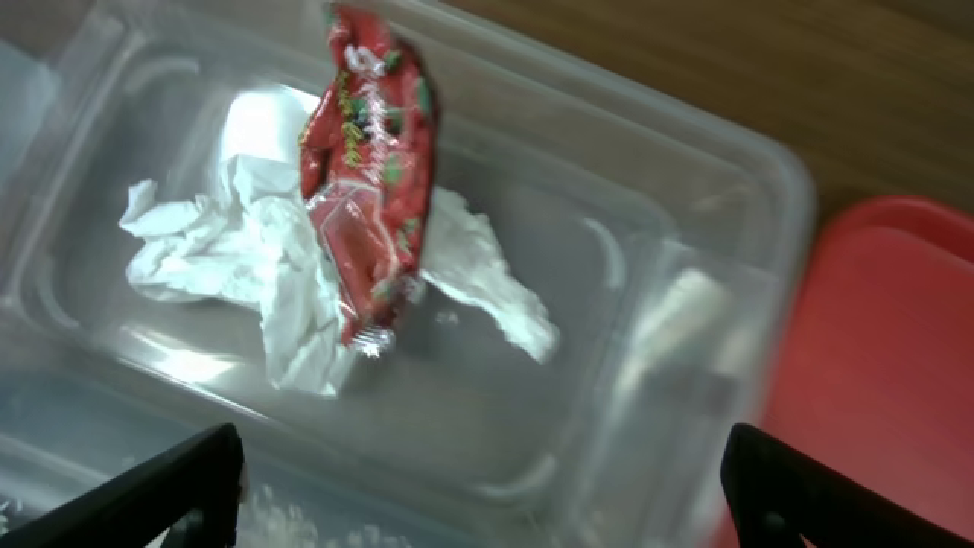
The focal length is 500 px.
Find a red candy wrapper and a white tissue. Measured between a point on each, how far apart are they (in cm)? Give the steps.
Red candy wrapper: at (370, 131), depth ≈ 18.9 cm
White tissue: at (232, 251), depth ≈ 22.2 cm
Offset in the image plane ≈ 8.4 cm
Depth offset = 22.2 - 18.9 = 3.3 cm
Total distance = √(offset in the image plane² + depth offset²) = √(8.4² + 3.3²) = 9.0 cm
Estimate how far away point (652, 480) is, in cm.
24.9
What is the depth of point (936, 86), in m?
0.272
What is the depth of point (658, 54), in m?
0.269
